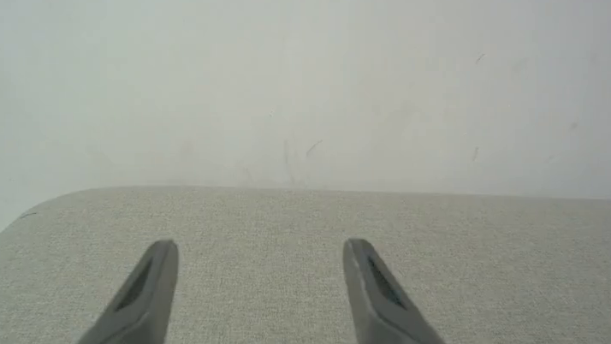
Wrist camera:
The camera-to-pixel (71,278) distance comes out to 30.1 cm.
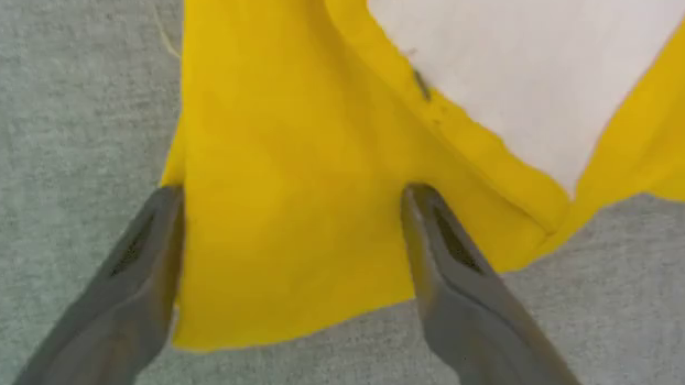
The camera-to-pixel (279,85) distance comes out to 9.5 cm.
